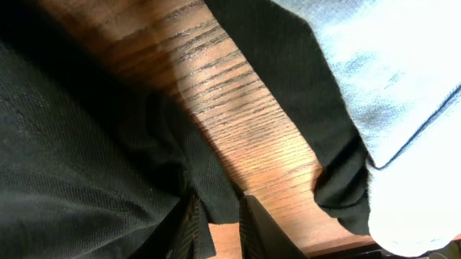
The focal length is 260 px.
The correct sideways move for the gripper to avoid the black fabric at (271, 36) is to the left.
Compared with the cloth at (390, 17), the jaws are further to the left in the image.
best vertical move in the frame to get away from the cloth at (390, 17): down
